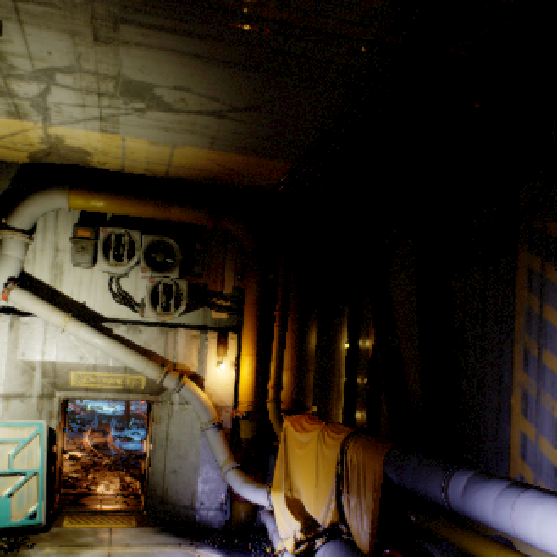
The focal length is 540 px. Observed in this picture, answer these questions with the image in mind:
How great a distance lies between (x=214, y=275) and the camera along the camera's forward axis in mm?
11835

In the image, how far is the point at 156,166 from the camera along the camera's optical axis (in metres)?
10.9

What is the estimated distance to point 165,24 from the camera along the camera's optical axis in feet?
21.3

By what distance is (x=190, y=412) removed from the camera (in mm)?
10998

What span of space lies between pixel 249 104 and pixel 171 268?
157 inches

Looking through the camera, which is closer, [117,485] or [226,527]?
[226,527]

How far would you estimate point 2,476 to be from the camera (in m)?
9.28

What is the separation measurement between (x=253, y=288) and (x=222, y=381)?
2.05 m

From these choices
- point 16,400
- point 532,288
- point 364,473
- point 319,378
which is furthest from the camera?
point 319,378

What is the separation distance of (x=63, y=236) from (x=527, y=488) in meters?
9.57

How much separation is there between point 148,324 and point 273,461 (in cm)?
406

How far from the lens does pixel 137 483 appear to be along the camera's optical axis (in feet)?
43.3

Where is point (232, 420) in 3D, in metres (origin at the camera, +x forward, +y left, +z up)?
(11.46, 1.02, -3.13)

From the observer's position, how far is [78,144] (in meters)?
9.97

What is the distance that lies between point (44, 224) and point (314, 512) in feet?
25.2

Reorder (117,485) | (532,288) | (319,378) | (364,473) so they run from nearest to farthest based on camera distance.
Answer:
(532,288), (364,473), (319,378), (117,485)

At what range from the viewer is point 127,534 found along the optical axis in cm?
973

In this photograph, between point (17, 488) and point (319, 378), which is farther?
point (319, 378)

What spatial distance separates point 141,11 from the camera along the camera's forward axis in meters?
6.28

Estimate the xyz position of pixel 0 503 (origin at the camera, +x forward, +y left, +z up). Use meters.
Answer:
(9.00, 4.98, -4.03)

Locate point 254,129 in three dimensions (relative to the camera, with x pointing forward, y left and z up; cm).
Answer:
(906, 42, 235)

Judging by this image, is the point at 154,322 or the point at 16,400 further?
the point at 154,322

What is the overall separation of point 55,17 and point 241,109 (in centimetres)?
285
